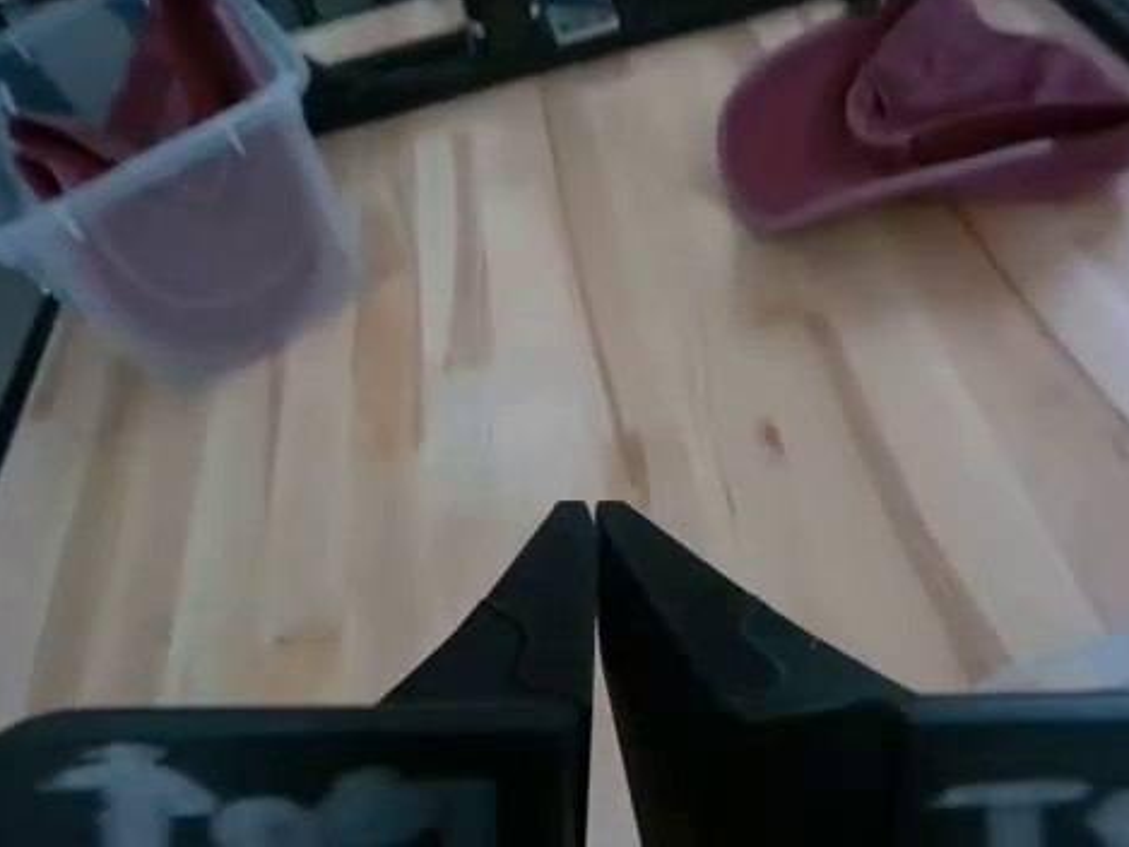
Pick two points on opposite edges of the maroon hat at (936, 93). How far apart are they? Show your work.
Physical size: about 21.4 cm
Opposite edges: (721, 120), (1101, 74)
Apparent size = sqrt((1101 - 721)^2 + (120 - 74)^2) = 383 px
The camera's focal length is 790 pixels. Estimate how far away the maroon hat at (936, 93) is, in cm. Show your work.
Depth = focal length * physical size / apparent size = 790 * 21.4 / 383 = 44.1 cm
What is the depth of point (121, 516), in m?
0.440
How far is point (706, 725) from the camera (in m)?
0.061
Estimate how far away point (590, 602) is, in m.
0.077
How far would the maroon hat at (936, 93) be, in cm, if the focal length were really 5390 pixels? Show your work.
Depth = focal length * physical size / apparent size = 5390 * 21.4 / 383 = 301.2 cm
